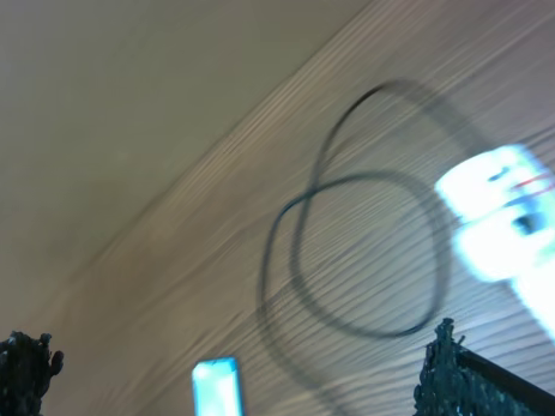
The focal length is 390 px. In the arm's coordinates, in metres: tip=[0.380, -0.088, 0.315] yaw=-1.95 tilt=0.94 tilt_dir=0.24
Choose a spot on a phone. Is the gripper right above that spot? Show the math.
Phone: pixel (219, 411)
Where the gripper would land: (472, 337)
Error right in the image ~ -0.291 m
Error up in the image ~ -0.092 m
Image right, in the arm's axes = (cos(yaw), sin(yaw)) = (cos(-1.95), sin(-1.95)) = (-0.370, -0.929)
Image up, in the arm's axes = (-sin(yaw), cos(yaw)) = (0.929, -0.370)
Move = error right * image right + error up * image up = -0.291 * (-0.370, -0.929) + (-0.092) * (0.929, -0.370) = (0.022, 0.304) m
New position = tip + move = (0.380, -0.088) + (0.022, 0.304) = (0.402, 0.216) m
Distance to move = sqrt(0.022**2 + 0.304**2) = 0.305 m
Lined up (within 0.02 m)? 0.305 >= 0.02, so no
